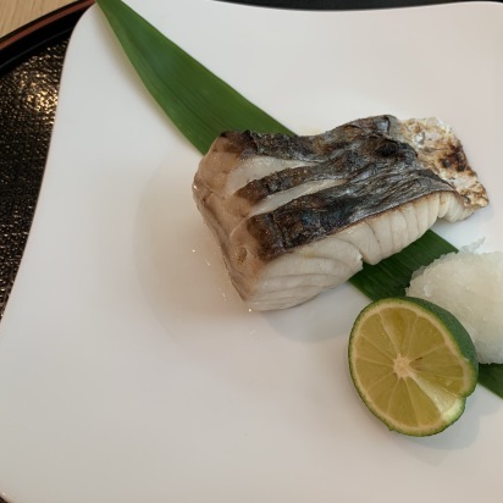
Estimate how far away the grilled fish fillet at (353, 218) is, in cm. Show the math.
Opposite edges: (223, 258), (456, 135)
Actual size ~ 9.8 cm
Size in the image = sqrt((456 - 223)**2 + (258 - 135)**2) = 263 px
Focal length ~ 500 px
Distance from the camera = focal length * actual size / size in the image = 500 * 9.8 / 263 = 18.6 cm
